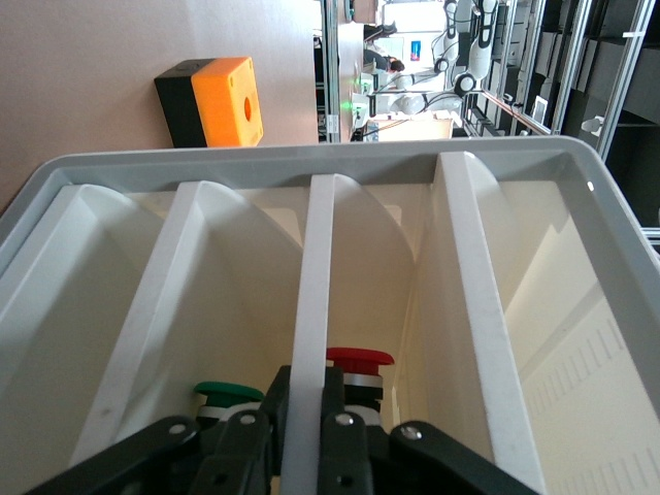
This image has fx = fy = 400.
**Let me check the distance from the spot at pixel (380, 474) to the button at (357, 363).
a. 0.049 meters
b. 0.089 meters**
b

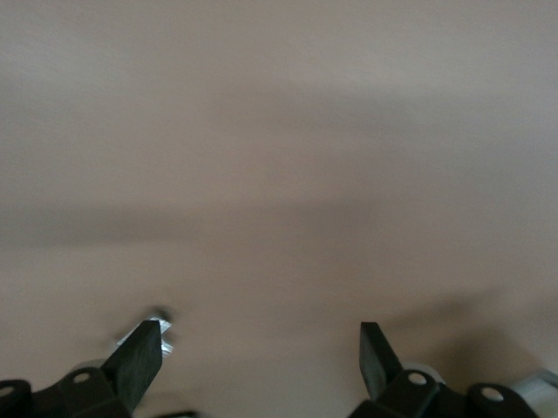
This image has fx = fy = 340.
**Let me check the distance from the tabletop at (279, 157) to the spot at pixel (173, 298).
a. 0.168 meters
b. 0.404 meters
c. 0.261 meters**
a

